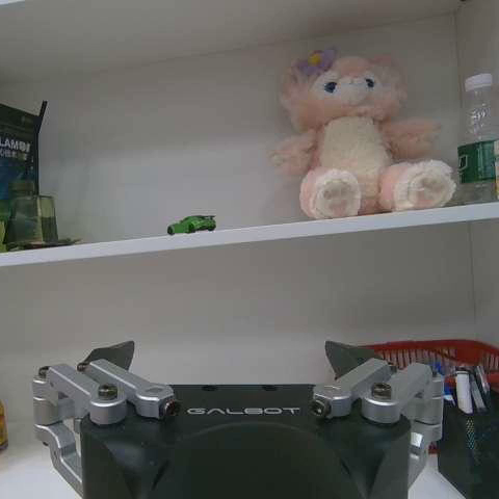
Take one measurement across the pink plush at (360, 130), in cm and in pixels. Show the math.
Actual size ~ 21.0 cm
Endpoints: (287, 138), (434, 123)
Size in the image = sqrt((434 - 287)**2 + (138 - 123)**2) = 148 px
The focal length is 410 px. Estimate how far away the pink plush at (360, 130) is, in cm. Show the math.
Distance from the camera = focal length * actual size / size in the image = 410 * 21.0 / 148 = 58.2 cm
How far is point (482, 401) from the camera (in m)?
0.514
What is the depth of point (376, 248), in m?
0.722
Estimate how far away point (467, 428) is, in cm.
46.8
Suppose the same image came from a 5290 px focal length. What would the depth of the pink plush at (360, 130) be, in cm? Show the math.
Distance from the camera = focal length * actual size / size in the image = 5290 * 21.0 / 148 = 750.6 cm
